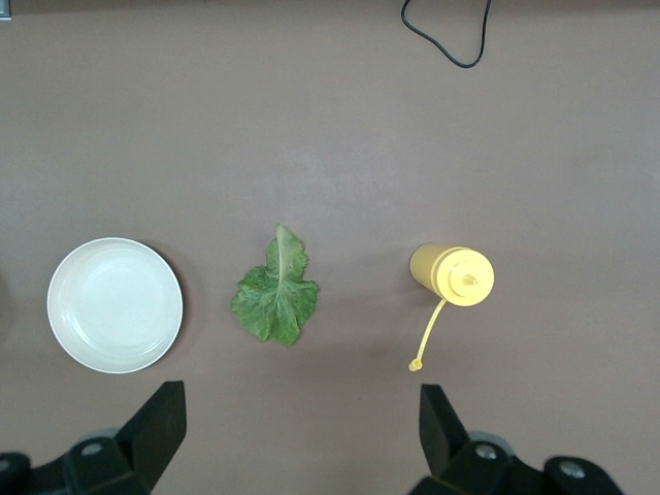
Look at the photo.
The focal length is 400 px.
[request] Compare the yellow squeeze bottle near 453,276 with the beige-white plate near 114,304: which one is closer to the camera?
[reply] The yellow squeeze bottle
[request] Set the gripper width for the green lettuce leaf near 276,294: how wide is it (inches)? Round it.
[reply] ~4 inches
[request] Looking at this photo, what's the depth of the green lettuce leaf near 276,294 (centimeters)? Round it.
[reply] ~58 centimeters
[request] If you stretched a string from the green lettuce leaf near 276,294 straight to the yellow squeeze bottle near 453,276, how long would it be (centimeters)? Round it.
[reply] ~27 centimeters
